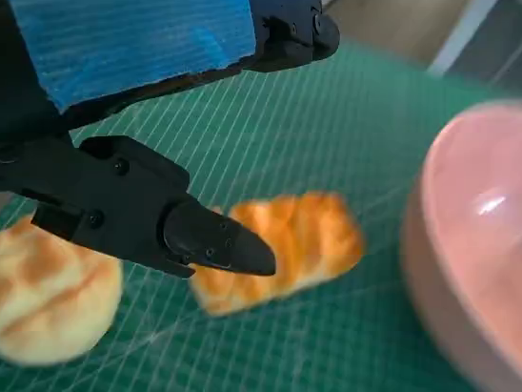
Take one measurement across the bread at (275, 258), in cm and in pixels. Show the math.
Actual size: about 5.7 cm
Opposite edges: (258, 201), (286, 295)
Apparent size = sqrt((286 - 258)^2 + (295 - 201)^2) = 98 px
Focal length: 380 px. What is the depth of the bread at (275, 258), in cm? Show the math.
Distance = focal length * actual size / apparent size = 380 * 5.7 / 98 = 22.1 cm
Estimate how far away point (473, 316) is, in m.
0.154
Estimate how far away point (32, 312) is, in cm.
17.1
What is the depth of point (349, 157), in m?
0.327
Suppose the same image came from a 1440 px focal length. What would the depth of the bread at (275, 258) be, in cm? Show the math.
Distance = focal length * actual size / apparent size = 1440 * 5.7 / 98 = 83.8 cm
